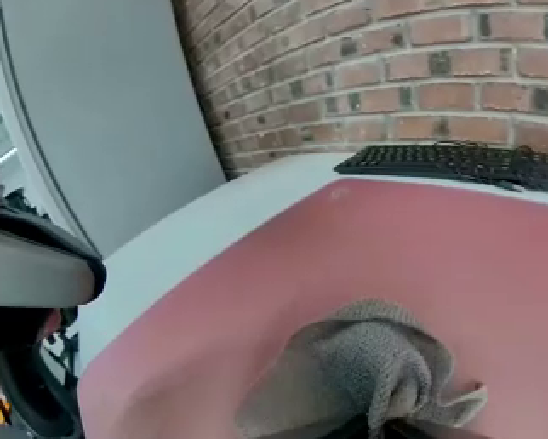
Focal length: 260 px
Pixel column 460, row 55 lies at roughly 33.5 cm from the camera.
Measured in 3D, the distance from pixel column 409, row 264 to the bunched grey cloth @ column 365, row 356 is 11.6 cm.
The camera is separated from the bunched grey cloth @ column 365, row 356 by 9.7 cm.
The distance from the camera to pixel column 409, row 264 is 18.5 cm.
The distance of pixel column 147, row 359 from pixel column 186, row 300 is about 7.1 cm.
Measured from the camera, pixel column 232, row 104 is 90.3 cm away.
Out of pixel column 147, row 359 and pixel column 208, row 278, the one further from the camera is pixel column 208, row 278.
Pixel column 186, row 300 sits 26.8 cm from the camera.
